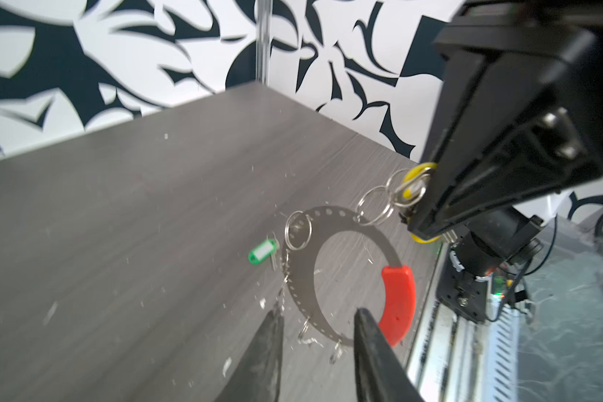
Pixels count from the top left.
(1) Which way should the end effector shift to line up with the yellow tag seen at column 411, row 175, left or right?
Solution: Hmm, right.
(2) Is the green tag seen at column 260, row 251 right of the gripper or left of it?
Solution: Hmm, left.
(3) Point the gripper at the yellow tag seen at column 411, row 175: going by the camera picture, up or down?
Solution: Up in the wrist-cam view.
(4) How far does the arm still need to advance before the fingertips are even with the green tag seen at column 260, row 251? No need to be exact.
Solution: 24 cm from the fingertips.
(5) how far in front of the tool tip is the yellow tag seen at column 411, row 175, along the approach
No need to be exact.
Solution: 4 cm along the approach axis.
